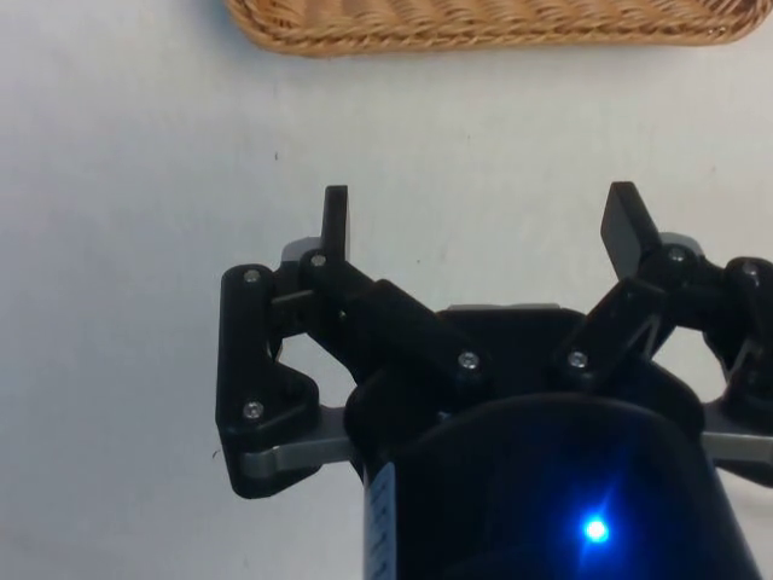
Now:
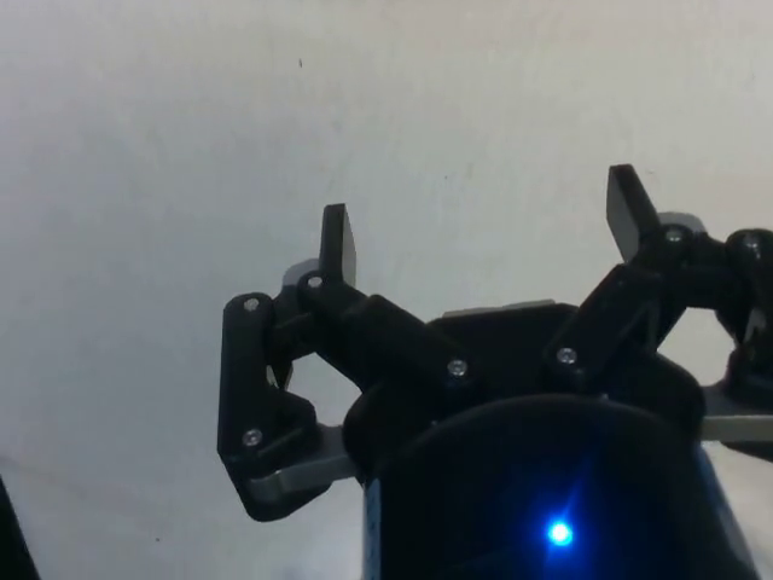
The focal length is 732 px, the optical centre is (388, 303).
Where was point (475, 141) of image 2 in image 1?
[446, 229]
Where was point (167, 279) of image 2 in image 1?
[134, 363]
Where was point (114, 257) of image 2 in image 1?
[79, 342]
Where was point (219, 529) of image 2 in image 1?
out of view
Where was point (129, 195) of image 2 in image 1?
[98, 281]
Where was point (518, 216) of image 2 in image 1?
[488, 299]
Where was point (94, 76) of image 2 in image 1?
[64, 167]
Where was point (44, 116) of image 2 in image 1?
[10, 205]
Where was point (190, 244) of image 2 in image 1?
[159, 328]
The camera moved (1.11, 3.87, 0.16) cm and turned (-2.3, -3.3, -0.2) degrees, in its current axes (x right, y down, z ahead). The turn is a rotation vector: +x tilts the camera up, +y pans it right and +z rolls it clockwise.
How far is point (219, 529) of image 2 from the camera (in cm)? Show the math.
Same point in image 1: out of view, so can't triangulate
Estimated depth: about 68.2 cm
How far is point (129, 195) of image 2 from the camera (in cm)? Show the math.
Same point in image 1: (98, 281)
Lens distortion: small
Corrected for the turn = (98, 281) rotated by (2.3, 3.3, 0.2) degrees = (145, 251)
Parallax in y = 251 - 195 = 56 px
Pixels from centre = 251 - 303 = -52 px
Depth = (focal length * move down - pixels from centre * move ahead) / parallax = (732 * 3.87 - (-52) * 0.16) / 56 = (2832.84 - (-8.32)) / 56 = 2841.16 / 56 = 50.7 cm
